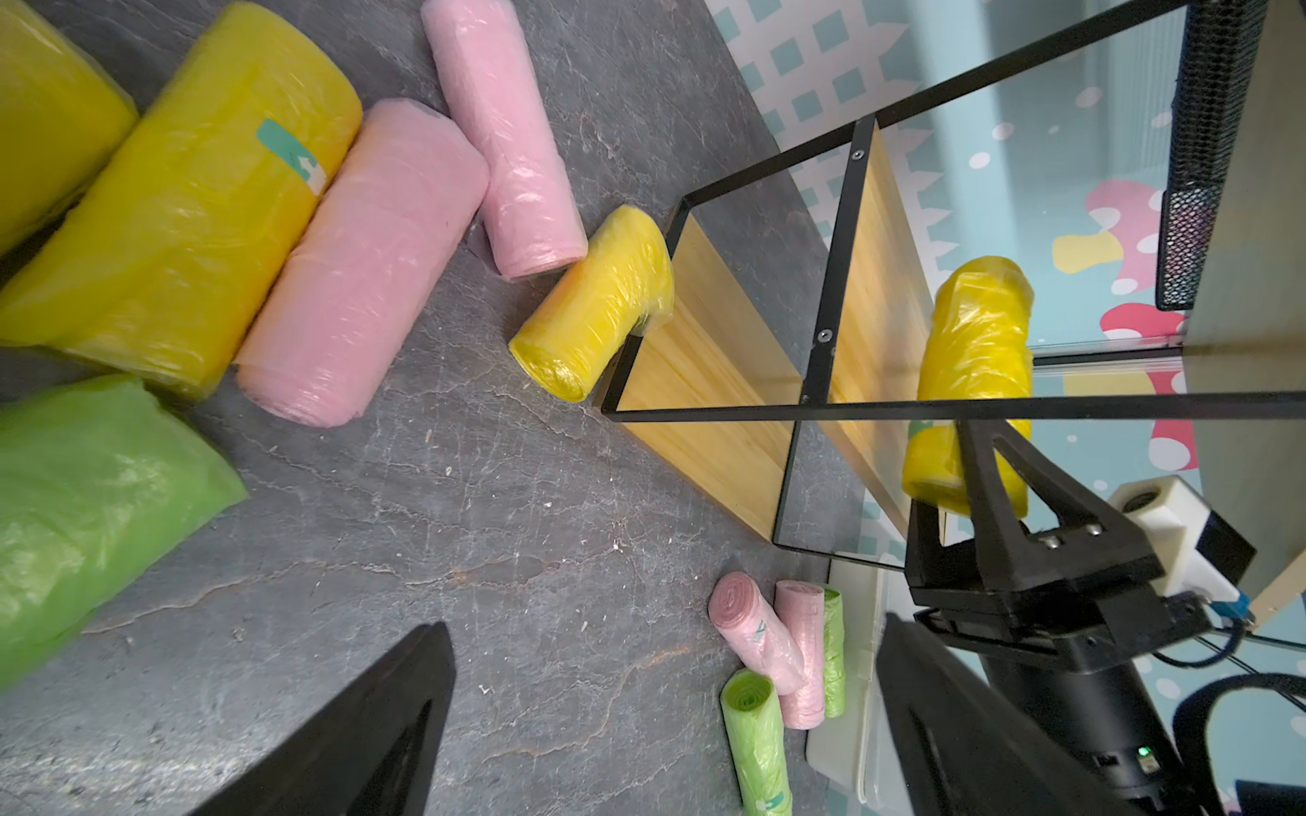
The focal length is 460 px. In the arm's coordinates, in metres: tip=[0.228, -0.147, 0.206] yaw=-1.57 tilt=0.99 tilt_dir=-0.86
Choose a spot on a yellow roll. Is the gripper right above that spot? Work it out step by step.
Yellow roll: at (974, 353)
Where the gripper would land: (355, 536)
Error right in the image ≈ 0.214 m
Error up in the image ≈ 0.086 m
Image right, in the arm's axes = (cos(yaw), sin(yaw)) = (cos(-1.57), sin(-1.57)) = (0.001, -1.000)
Image up, in the arm's axes = (-sin(yaw), cos(yaw)) = (1.000, 0.001)
Move = error right × image right + error up × image up = 0.214 × (0.001, -1.000) + 0.086 × (1.000, 0.001) = (0.086, -0.214) m
New position = tip + move = (0.228, -0.147) + (0.086, -0.214) = (0.314, -0.361) m
Length of the move = √(0.086² + (-0.214)²) = 0.231 m
Lined up (within 0.02 m)? 0.231 ≥ 0.02, so no
